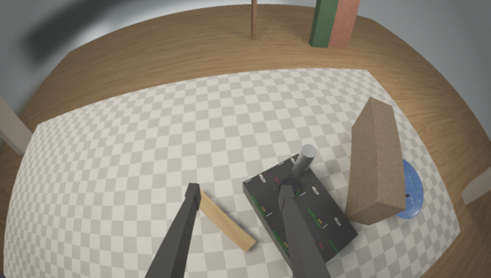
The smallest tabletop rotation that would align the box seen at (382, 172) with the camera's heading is 22°.
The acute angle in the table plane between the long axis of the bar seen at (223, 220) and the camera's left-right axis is 43°.
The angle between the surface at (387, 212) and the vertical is 0°.
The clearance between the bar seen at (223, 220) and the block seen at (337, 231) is 21 mm.
